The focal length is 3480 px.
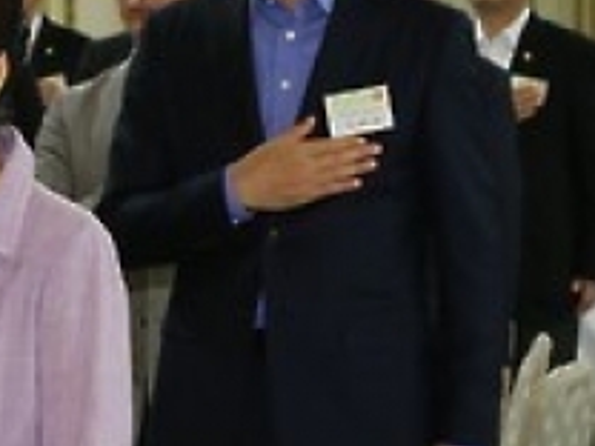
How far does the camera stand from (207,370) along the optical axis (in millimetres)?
4811

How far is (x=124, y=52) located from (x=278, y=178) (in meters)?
2.79

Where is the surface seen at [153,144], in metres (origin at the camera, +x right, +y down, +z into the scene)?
(-0.21, -0.11, 4.99)

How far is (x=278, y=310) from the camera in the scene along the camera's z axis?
4.74 meters

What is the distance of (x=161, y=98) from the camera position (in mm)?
4978

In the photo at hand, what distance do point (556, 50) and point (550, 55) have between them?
23 mm

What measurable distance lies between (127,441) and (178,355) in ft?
5.29

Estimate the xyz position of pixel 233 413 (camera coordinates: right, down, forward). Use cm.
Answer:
(-9, 26, 478)

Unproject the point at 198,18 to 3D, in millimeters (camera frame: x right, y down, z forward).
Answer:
(-140, -290, 4934)

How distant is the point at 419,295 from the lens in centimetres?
479

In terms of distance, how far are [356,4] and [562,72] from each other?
4260 millimetres

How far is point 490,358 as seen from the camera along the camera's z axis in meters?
4.76

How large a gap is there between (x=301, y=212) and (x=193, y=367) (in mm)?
281

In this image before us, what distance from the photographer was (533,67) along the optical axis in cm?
902

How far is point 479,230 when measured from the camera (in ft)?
15.5

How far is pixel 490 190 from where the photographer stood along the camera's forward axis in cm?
478

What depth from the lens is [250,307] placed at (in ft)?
15.8
